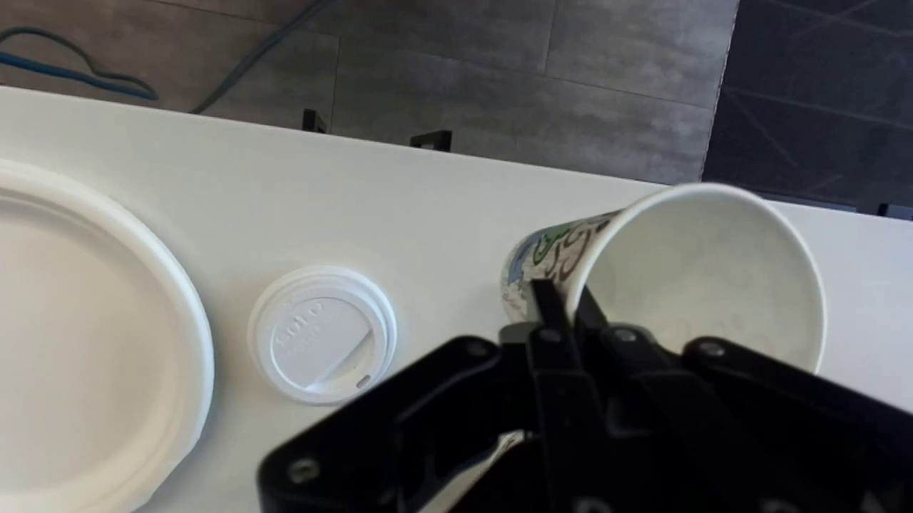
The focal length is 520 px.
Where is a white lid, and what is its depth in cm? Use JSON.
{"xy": [322, 335], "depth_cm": 32.1}
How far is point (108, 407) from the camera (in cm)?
31.6
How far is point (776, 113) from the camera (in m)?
1.31
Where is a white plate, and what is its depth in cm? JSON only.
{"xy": [85, 343], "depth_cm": 30.7}
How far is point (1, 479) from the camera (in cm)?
31.1
